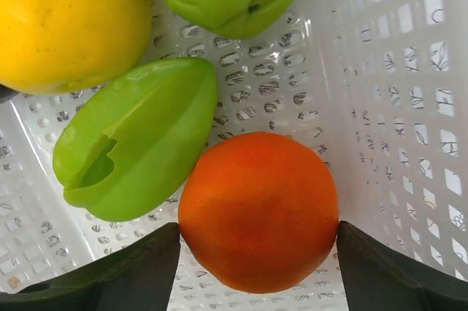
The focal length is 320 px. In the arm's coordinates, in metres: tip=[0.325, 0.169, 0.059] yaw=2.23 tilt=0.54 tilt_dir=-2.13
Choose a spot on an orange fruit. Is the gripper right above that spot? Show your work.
Orange fruit: at (258, 212)
Where the gripper would land: (258, 230)
Error right in the picture ≈ 0.004 m
Error up in the picture ≈ 0.018 m
Picture right, in the arm's axes = (cos(yaw), sin(yaw)) = (cos(2.23), sin(2.23)) = (-0.612, 0.790)
Picture up, in the arm's axes = (-sin(yaw), cos(yaw)) = (-0.790, -0.612)
Move = error right * picture right + error up * picture up = 0.004 * (-0.612, 0.790) + 0.018 * (-0.790, -0.612) = (-0.017, -0.008) m
Goal = tip + move = (0.325, 0.169) + (-0.017, -0.008) = (0.308, 0.161) m
Distance to move = sqrt((-0.017)^2 + (-0.008)^2) = 0.019 m
Lined up (within 0.02 m)? 0.019 < 0.02, so yes
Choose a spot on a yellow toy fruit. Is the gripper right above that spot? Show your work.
Yellow toy fruit: at (68, 41)
Where the gripper would land: (258, 230)
Error right in the picture ≈ -0.059 m
Error up in the picture ≈ 0.080 m
Picture right, in the arm's axes = (cos(yaw), sin(yaw)) = (cos(2.23), sin(2.23)) = (-0.612, 0.790)
Picture up, in the arm's axes = (-sin(yaw), cos(yaw)) = (-0.790, -0.612)
Move = error right * picture right + error up * picture up = -0.059 * (-0.612, 0.790) + 0.080 * (-0.790, -0.612) = (-0.027, -0.096) m
Goal = tip + move = (0.325, 0.169) + (-0.027, -0.096) = (0.298, 0.073) m
Distance to move = sqrt((-0.027)^2 + (-0.096)^2) = 0.100 m
Lined up (within 0.02 m)? 0.100 >= 0.02, so no
